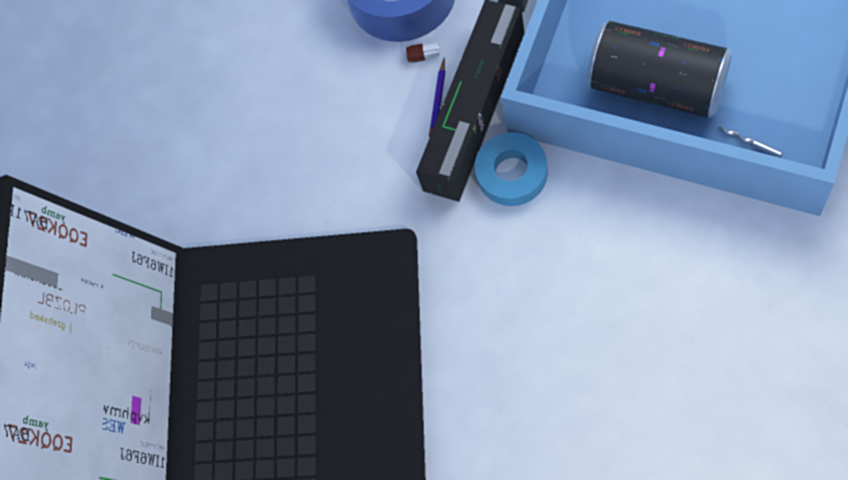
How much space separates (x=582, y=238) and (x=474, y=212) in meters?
0.105

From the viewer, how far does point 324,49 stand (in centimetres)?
122.0

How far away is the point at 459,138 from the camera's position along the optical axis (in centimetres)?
110.7

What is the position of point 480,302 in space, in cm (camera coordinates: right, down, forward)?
(5.2, 5.8, 109.8)

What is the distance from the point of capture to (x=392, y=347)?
1082 millimetres

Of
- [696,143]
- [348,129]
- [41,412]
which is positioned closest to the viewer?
[41,412]

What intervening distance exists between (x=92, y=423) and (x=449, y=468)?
309 mm

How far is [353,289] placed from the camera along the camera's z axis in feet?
3.635

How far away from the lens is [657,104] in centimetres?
111.2

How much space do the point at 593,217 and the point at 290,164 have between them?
0.994 feet

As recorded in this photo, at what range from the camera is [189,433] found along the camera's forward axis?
1081 millimetres

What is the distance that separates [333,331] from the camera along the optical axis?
3.596 ft

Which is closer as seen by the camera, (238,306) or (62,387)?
(62,387)

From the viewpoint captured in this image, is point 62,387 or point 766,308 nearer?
point 62,387

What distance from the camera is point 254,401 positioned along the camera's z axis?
1083 mm

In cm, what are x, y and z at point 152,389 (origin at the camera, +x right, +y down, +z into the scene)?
(-24.5, 13.5, 107.1)

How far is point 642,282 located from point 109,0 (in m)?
0.646
